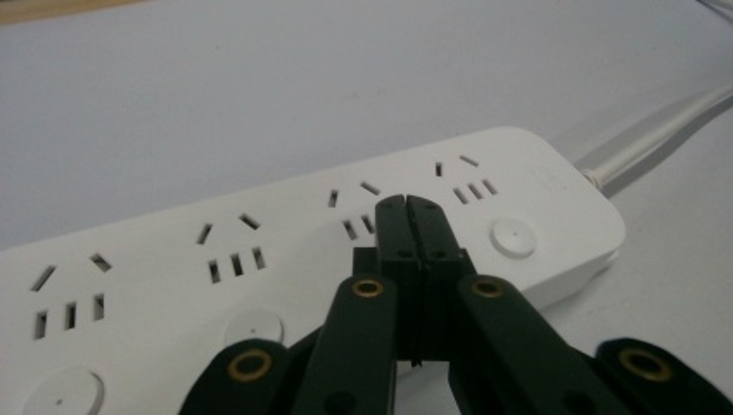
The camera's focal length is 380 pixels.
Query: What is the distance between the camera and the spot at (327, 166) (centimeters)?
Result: Approx. 18.3 centimeters.
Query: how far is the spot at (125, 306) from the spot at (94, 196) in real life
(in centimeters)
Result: Approx. 8.8 centimeters.
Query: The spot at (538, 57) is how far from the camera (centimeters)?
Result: Approx. 26.8 centimeters.
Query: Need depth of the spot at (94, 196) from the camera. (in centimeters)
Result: Approx. 16.1 centimeters.
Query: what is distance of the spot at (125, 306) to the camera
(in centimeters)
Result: Approx. 9.9 centimeters.
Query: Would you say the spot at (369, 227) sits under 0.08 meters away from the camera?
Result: No.
